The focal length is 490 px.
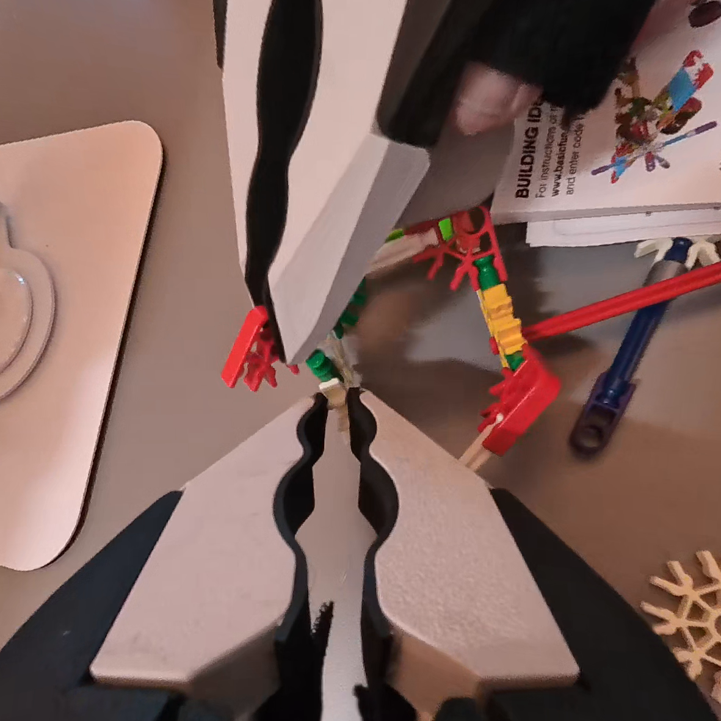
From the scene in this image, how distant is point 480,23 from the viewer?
9.2 centimetres

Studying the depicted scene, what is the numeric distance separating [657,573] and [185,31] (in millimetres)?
322

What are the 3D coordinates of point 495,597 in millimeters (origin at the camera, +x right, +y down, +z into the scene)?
(20, 36, 69)

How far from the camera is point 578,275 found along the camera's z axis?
17.3 cm

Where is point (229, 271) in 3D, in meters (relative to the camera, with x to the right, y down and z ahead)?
(-0.058, -0.035, 0.222)

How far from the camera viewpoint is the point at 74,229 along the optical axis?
26.0 cm

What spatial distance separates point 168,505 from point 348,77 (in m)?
0.083

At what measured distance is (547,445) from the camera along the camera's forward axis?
0.156 m

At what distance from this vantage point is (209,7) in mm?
284

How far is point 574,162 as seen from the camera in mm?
159

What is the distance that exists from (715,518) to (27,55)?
426 millimetres

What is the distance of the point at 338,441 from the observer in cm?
17.8

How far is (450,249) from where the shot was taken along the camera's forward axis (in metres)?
0.152

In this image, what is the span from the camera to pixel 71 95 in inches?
11.90

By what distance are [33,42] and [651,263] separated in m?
0.373

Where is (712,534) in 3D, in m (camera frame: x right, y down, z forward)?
(0.097, 0.050, 0.134)
